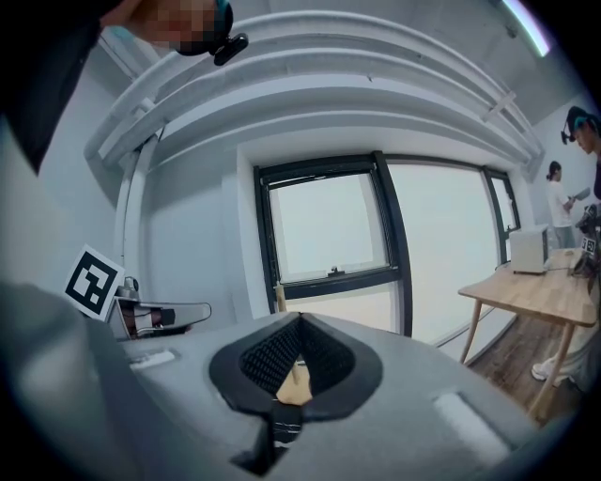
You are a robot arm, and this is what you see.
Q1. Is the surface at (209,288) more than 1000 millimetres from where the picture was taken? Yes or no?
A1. No

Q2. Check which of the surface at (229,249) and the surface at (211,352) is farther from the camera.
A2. surface at (229,249)

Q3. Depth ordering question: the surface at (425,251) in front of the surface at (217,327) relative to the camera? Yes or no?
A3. No

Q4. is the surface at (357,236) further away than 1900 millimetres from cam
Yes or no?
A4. No

